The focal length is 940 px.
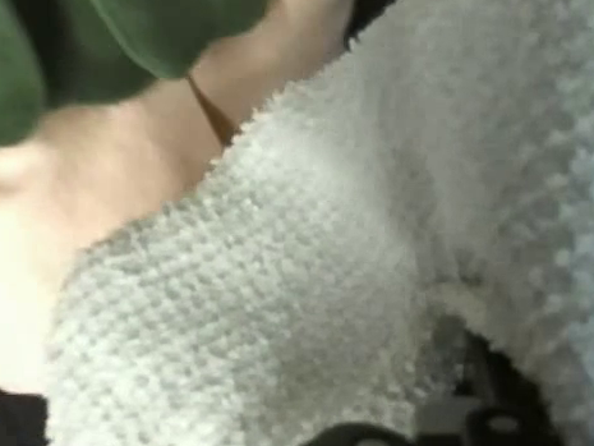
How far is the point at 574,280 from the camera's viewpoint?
131 mm

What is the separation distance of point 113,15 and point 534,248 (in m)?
0.136

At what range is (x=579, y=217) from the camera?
133 mm

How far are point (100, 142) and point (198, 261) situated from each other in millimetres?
100

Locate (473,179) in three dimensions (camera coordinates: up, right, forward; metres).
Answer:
(0.007, 0.027, 0.142)

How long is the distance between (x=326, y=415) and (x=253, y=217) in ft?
0.127

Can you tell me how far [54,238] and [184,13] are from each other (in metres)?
0.073

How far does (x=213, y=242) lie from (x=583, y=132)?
0.069 m

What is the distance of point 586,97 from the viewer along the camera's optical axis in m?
0.135

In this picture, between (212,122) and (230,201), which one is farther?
(212,122)

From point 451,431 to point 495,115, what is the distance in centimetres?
4.8

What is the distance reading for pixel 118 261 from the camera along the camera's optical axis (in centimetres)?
17.4

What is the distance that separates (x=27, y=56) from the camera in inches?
9.24

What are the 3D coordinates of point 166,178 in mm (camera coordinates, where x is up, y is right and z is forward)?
(12, -36, 264)

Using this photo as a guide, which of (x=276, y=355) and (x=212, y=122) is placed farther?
(x=212, y=122)

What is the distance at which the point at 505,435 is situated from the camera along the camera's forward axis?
0.122 metres

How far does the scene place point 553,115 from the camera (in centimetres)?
13.6

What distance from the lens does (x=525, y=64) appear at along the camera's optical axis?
0.140m

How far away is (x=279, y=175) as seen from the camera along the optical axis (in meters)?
0.170

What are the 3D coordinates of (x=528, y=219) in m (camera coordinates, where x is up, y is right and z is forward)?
(0.001, 0.034, 0.135)
